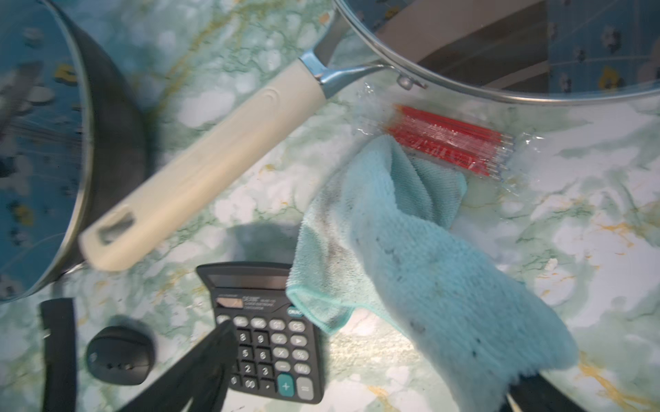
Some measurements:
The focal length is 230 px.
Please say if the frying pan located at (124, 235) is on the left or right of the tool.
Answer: left
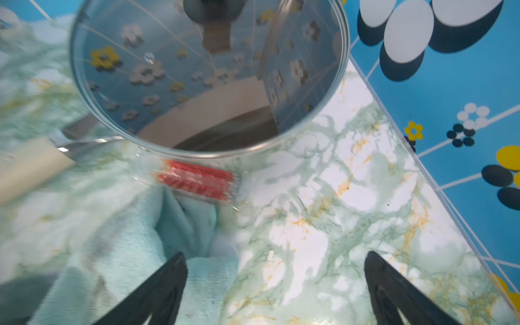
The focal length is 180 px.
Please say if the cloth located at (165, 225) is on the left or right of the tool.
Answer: left
